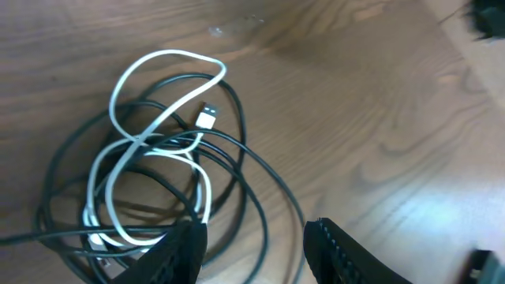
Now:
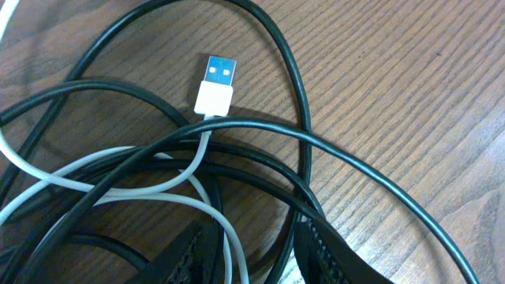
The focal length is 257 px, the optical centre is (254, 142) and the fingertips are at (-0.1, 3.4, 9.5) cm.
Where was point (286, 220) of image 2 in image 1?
[229, 183]
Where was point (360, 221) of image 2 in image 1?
[261, 193]
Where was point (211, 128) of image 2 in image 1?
[203, 132]
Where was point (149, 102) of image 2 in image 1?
[173, 117]
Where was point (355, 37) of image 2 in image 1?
[272, 112]
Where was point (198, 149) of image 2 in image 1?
[195, 140]
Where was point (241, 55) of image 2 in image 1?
[220, 107]
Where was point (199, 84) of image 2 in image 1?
[199, 113]
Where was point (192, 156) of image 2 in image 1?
[191, 142]
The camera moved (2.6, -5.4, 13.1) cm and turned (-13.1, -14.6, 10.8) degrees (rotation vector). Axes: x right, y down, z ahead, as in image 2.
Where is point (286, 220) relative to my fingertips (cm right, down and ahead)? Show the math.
Same point in image 1: (229, 183)
Lens distortion: small
Corrected for the turn = (229, 183) rotated by (13.1, 14.6, -10.8) degrees = (297, 122)
Shift in y = 122 - 220 = -98 px
Pixels from centre = 122 - 142 = -20 px
Depth = (focal length * move down - pixels from centre * move ahead) / shift = (257 * (-5.4) - (-20) * 13.1) / (-98) = (-1387.8 - (-262)) / (-98) = -1125.8 / (-98) = 11.5 cm
Right of the camera = (x - centre x) * depth / focal length = (286 - 254) * 11.5 / 257 = 1.4 cm
Down from the camera = (y - centre y) * depth / focal length = (220 - 142) * 11.5 / 257 = 3.5 cm
From the fingertips = (right, down, depth) - fingertips = (1.4, 3.5, 11.5) - (-0.1, 3.4, 9.5) = (1.5, 0.1, 2.0) cm
Between the fingers? no
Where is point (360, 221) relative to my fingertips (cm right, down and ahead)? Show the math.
Same point in image 1: (261, 193)
Lens distortion: small
Corrected for the turn = (261, 193) rotated by (13.1, 14.6, -10.8) degrees = (332, 126)
Shift in y = 126 - 221 = -95 px
Pixels from centre = 126 - 142 = -16 px
Depth = (focal length * move down - pixels from centre * move ahead) / shift = (257 * (-5.4) - (-16) * 13.1) / (-95) = (-1387.8 - (-209.6)) / (-95) = -1178.2 / (-95) = 12.4 cm
Right of the camera = (x - centre x) * depth / focal length = (360 - 254) * 12.4 / 257 = 5.1 cm
Down from the camera = (y - centre y) * depth / focal length = (221 - 142) * 12.4 / 257 = 3.8 cm
From the fingertips = (right, down, depth) - fingertips = (5.1, 3.8, 12.4) - (-0.1, 3.4, 9.5) = (5.2, 0.4, 2.9) cm
Between the fingers? no
